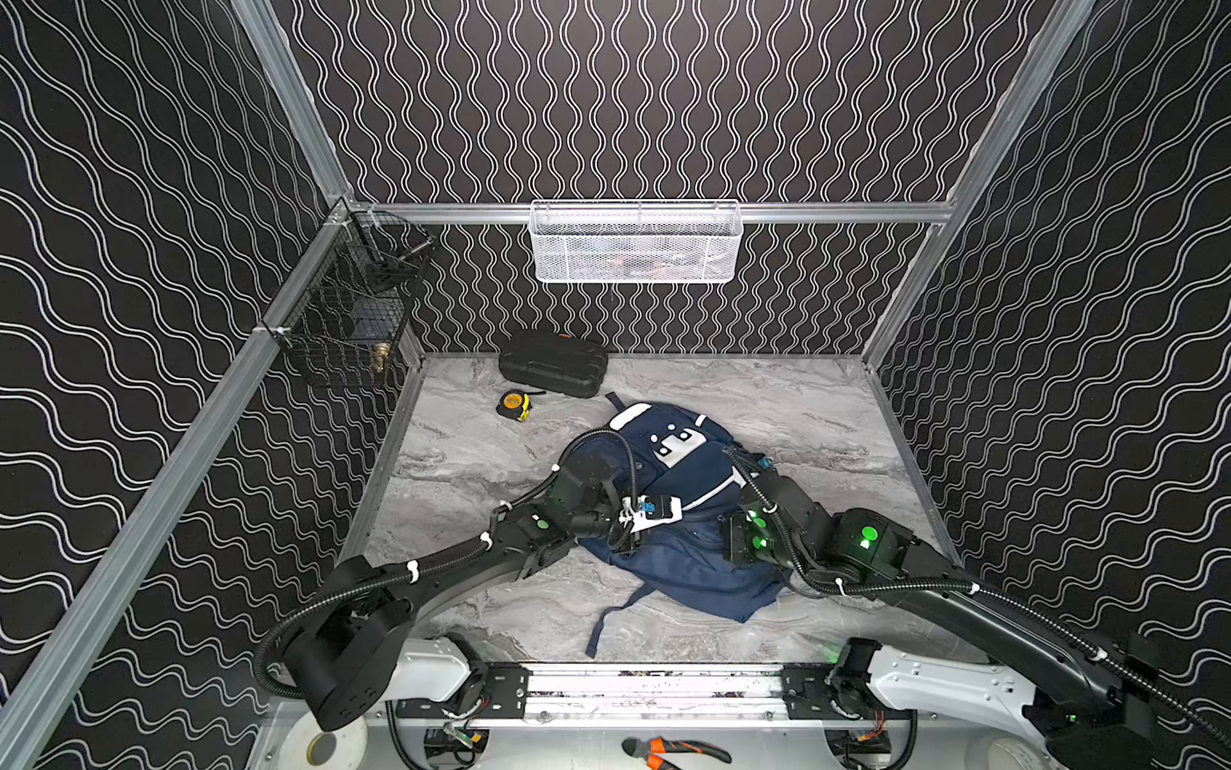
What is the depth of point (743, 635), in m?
0.816
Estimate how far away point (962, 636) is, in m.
0.463
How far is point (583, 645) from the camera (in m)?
0.800
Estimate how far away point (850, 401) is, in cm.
114.5
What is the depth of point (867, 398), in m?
1.150
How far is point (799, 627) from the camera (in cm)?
82.4
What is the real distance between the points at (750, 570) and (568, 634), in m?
0.329
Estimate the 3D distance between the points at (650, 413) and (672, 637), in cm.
43.3
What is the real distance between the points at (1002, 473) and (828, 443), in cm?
31.0
